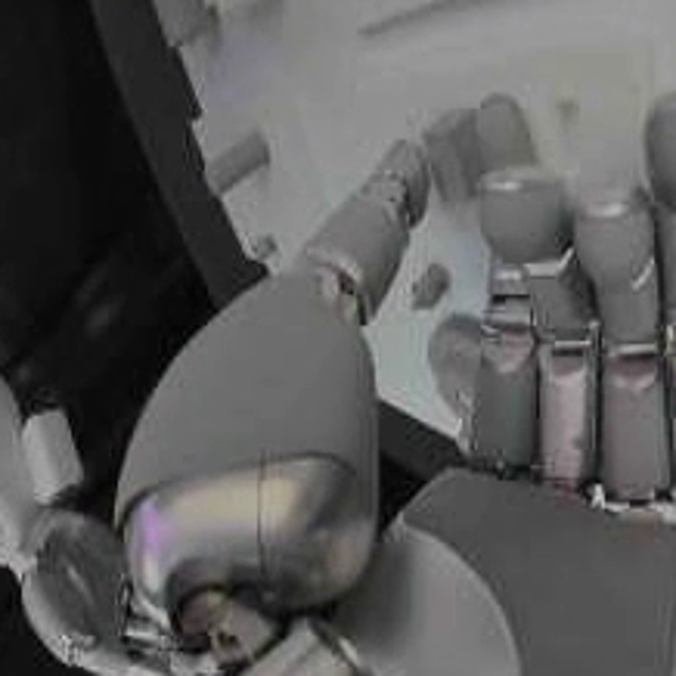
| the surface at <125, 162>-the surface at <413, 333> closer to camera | The surface at <413, 333> |
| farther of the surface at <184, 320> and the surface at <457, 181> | The surface at <184, 320> |
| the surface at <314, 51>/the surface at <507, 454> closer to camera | The surface at <507, 454> |
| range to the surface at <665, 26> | 0.07 metres |
